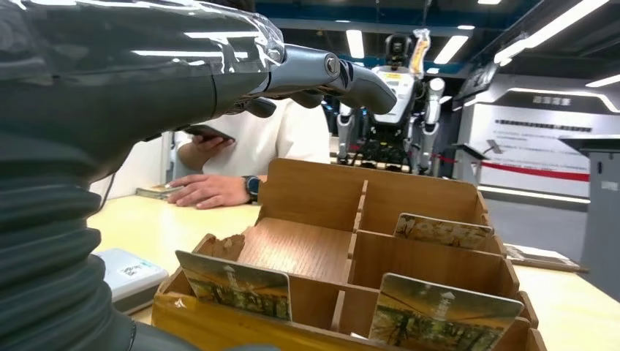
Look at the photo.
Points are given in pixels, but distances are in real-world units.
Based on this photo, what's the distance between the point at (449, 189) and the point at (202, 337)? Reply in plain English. approx 0.224 m
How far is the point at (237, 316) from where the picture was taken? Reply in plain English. 0.167 m or so.
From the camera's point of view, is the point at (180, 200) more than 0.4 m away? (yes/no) yes
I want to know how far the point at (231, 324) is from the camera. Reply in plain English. It's about 0.168 m away.
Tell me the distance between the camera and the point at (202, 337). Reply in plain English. Its depth is about 0.172 m.
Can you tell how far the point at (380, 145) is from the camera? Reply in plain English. It's about 2.000 m away.
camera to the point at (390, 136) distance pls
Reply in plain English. Somewhere near 1.985 m.
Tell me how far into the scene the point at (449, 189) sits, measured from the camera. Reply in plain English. Maybe 0.278 m.
